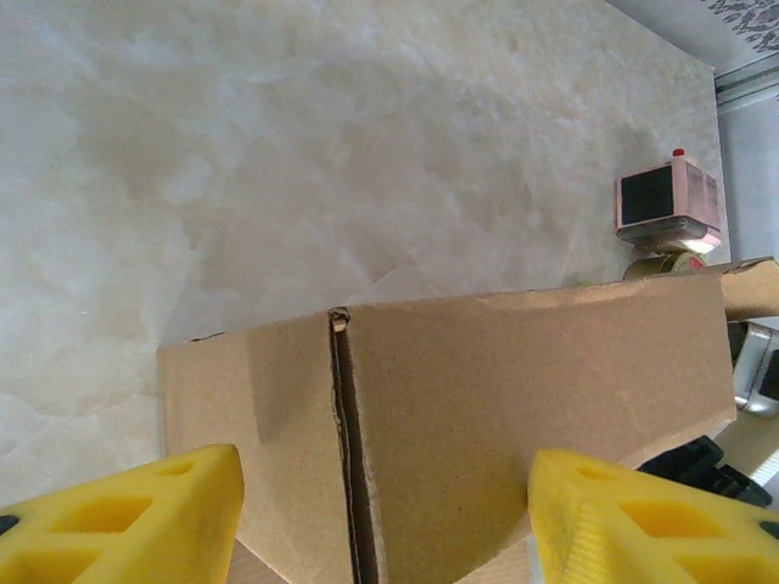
fingertips to the box seen at [387, 425]: 0.022 m.
